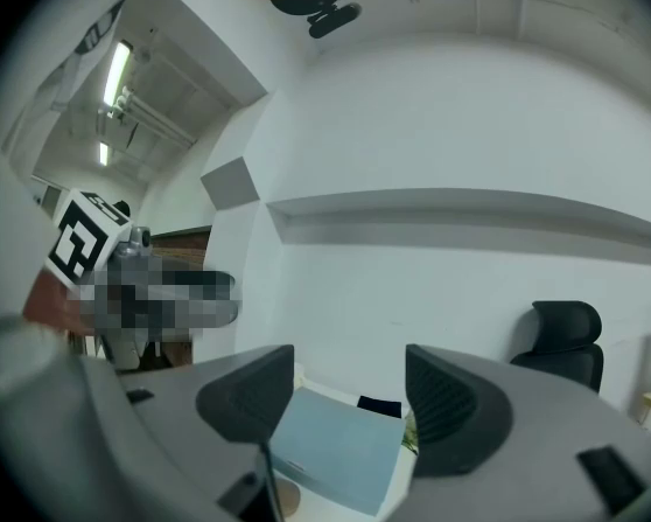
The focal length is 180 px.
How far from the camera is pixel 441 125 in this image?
48.8 cm

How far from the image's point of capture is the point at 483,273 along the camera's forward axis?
0.48 m

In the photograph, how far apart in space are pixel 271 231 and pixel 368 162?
54.0cm

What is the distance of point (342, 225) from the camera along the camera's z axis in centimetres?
77.5

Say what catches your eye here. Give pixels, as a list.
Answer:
- mat [335, 453]

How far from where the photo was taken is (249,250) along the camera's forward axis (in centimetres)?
74.2

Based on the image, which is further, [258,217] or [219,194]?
[219,194]

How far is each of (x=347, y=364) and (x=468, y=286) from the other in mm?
550

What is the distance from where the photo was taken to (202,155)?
1.64 metres

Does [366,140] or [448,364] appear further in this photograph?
[366,140]

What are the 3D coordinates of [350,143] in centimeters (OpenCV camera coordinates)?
(9.6, -49.3, 64.7)

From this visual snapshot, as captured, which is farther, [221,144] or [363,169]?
[221,144]

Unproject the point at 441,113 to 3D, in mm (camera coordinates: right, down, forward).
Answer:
(456, -603, 494)

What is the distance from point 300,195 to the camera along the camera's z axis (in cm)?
70.1

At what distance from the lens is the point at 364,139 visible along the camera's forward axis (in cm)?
62.1

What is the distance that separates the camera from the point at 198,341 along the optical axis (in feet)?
2.71

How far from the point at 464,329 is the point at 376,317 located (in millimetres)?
328

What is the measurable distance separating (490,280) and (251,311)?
38.10 inches
